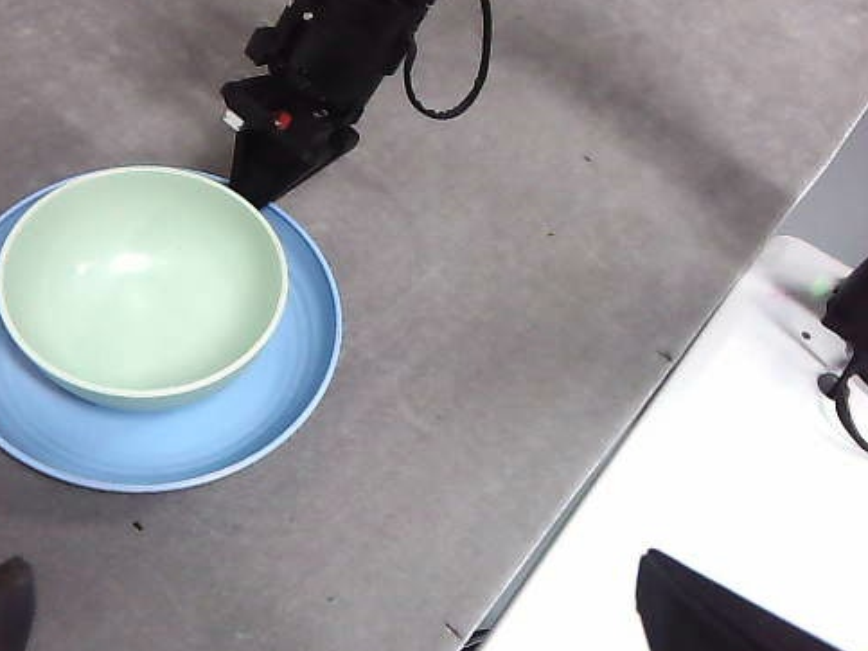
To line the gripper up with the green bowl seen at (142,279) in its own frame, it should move 112 millimetres to the left and 37 millimetres down.
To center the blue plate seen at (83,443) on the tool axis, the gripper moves 126 millimetres to the left and 98 millimetres down.
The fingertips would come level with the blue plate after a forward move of 259 millimetres.
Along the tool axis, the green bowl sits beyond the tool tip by 347 millimetres.
